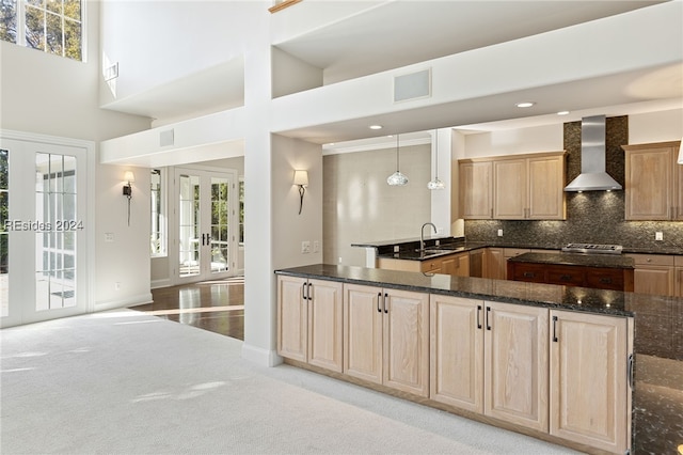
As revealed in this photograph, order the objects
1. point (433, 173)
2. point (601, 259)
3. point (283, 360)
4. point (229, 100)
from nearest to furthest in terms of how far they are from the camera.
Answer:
point (283, 360) < point (601, 259) < point (229, 100) < point (433, 173)

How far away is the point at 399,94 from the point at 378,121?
394 millimetres

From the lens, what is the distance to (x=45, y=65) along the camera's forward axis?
18.7 ft

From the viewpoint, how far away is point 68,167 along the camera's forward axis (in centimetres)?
599

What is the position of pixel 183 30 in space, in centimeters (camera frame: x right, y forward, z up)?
(-181, 482, 224)

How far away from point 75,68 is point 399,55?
4.75 m

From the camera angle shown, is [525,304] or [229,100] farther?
[229,100]

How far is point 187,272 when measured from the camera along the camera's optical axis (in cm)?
884

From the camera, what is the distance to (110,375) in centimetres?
377

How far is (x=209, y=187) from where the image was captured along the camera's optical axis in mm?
9180

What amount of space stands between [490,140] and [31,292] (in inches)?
294

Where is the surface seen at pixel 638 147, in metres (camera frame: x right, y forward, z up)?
(4.27, 6.08, 1.14)

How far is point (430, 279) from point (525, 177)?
180 inches

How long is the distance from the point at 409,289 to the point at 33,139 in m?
5.41

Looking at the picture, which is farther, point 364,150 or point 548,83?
point 364,150

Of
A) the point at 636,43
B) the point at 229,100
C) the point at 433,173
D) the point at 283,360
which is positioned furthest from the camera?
the point at 433,173

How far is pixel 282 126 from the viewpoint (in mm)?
3855

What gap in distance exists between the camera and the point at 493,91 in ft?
8.88

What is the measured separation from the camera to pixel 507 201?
723 centimetres

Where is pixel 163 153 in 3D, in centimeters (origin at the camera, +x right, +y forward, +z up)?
(-223, 530, 93)

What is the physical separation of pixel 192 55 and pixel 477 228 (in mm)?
5492

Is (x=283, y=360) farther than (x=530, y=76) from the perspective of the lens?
Yes

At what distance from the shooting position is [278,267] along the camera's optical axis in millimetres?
4066
